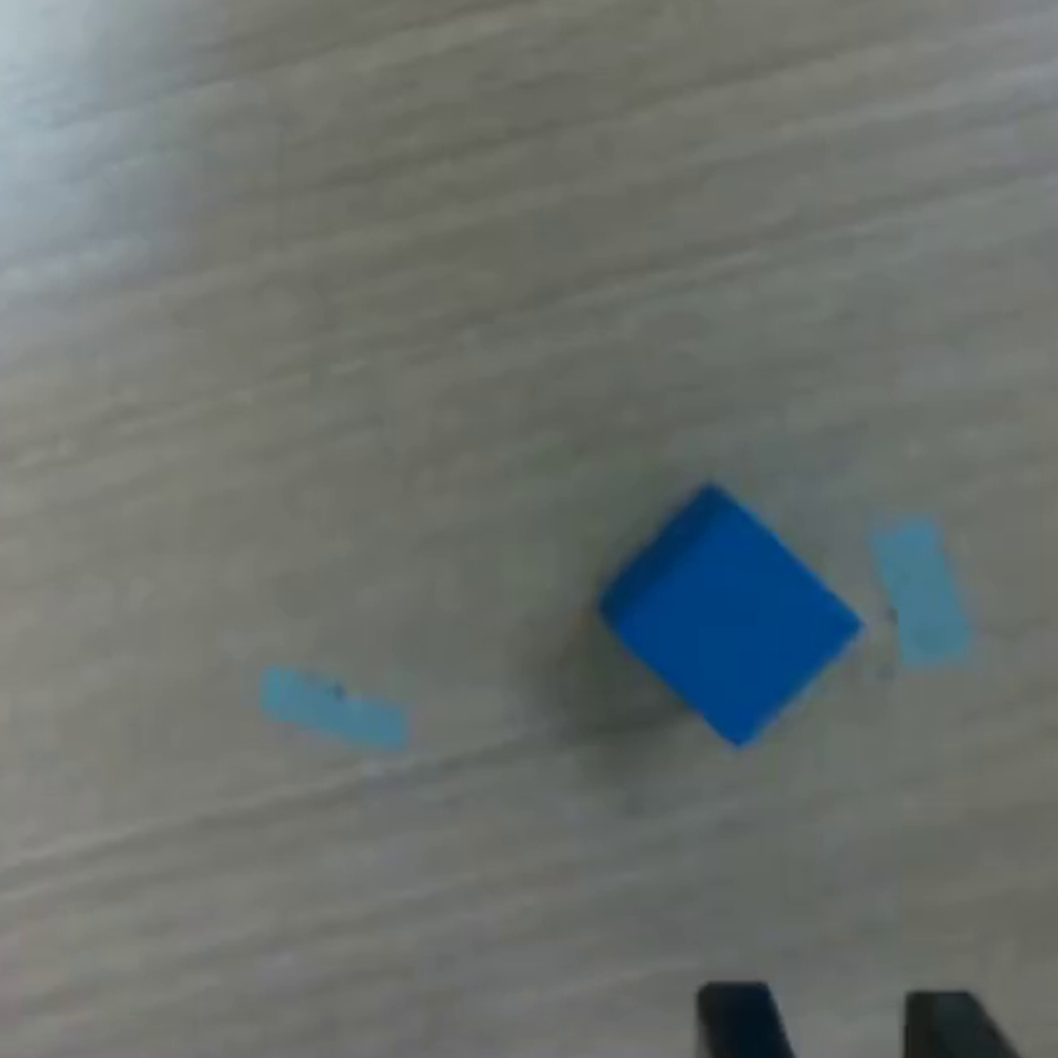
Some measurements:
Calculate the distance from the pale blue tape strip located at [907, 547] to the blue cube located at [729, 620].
approximately 3.9 cm

